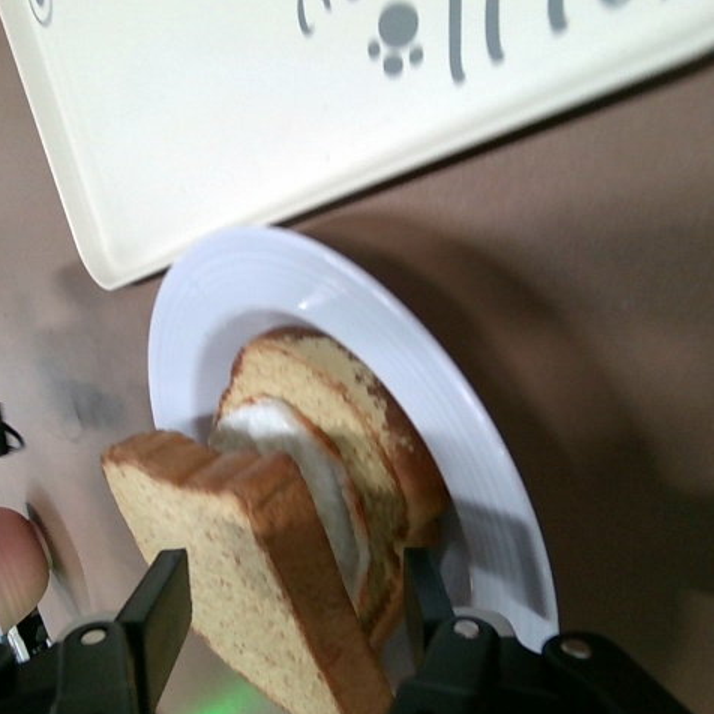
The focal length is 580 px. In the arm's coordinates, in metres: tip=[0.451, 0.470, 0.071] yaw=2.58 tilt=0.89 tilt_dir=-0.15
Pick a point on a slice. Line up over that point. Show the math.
Slice: at (272, 602)
Going straight down, the gripper lands at: (305, 564)
Gap right in the image ≈ -0.009 m
Gap up in the image ≈ -0.018 m
Image right, in the arm's axes = (cos(yaw), sin(yaw)) = (cos(2.58), sin(2.58)) = (-0.846, 0.533)
Image up, in the arm's axes = (-sin(yaw), cos(yaw)) = (-0.533, -0.846)
Move = gap right × image right + gap up × image up = -0.009 × (-0.846, 0.533) + (-0.018) × (-0.533, -0.846) = (0.017, 0.010) m
Target = tip + move = (0.451, 0.470) + (0.017, 0.010) = (0.468, 0.480) m
Distance to move = √(0.017² + 0.010²) = 0.01972 m
Lined up before moving (within 0.02 m)? 0.01972 < 0.02, so yes
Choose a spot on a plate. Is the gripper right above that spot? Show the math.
Plate: at (245, 282)
Going straight down, the gripper lands at: (305, 564)
Gap right in the image ≈ -0.073 m
Gap up in the image ≈ 0.060 m
Image right, in the arm's axes = (cos(yaw), sin(yaw)) = (cos(2.58), sin(2.58)) = (-0.846, 0.533)
Image up, in the arm's axes = (-sin(yaw), cos(yaw)) = (-0.533, -0.846)
Move = gap right × image right + gap up × image up = -0.073 × (-0.846, 0.533) + 0.060 × (-0.533, -0.846) = (0.030, -0.090) m
Target = tip + move = (0.451, 0.470) + (0.030, -0.090) = (0.481, 0.380) m
Distance to move = √(0.030² + (-0.090)²) = 0.095 m
Lined up (within 0.02 m)? 0.095 ≥ 0.02, so no
